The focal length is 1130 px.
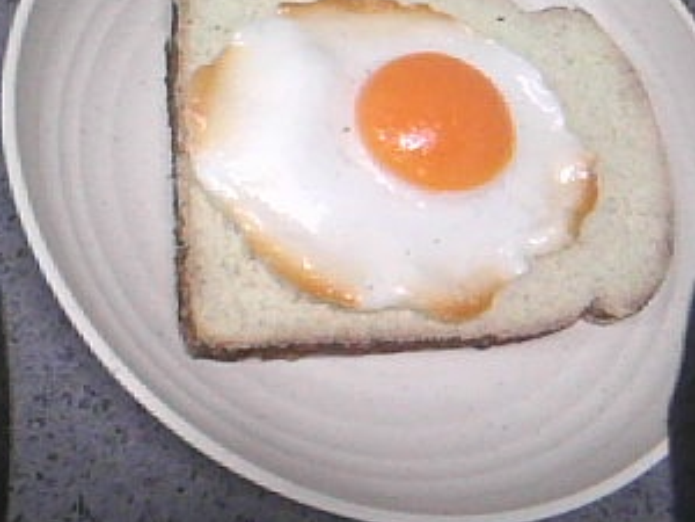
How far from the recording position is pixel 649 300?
0.989 feet

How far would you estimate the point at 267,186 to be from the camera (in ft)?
0.874

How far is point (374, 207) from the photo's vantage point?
0.896 ft

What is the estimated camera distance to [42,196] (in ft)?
0.831

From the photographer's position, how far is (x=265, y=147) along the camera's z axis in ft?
0.882

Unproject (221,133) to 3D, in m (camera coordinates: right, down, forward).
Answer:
(-0.030, -0.030, 0.268)

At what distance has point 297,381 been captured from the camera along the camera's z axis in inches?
10.76

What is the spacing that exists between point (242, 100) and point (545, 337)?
0.099m

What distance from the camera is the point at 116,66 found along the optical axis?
0.289 m

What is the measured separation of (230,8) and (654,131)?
0.123 metres

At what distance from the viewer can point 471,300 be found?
276 millimetres

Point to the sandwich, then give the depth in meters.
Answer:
[406, 151], 0.279 meters

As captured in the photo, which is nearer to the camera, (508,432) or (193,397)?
(193,397)

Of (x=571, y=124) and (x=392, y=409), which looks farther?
(x=571, y=124)

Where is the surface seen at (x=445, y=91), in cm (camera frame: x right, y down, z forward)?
(2.5, -4.3, 28.7)

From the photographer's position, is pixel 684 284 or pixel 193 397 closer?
pixel 193 397

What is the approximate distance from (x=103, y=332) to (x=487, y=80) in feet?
0.387

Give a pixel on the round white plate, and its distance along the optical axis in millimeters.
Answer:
[93, 279], 258 millimeters

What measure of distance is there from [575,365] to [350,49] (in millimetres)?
98
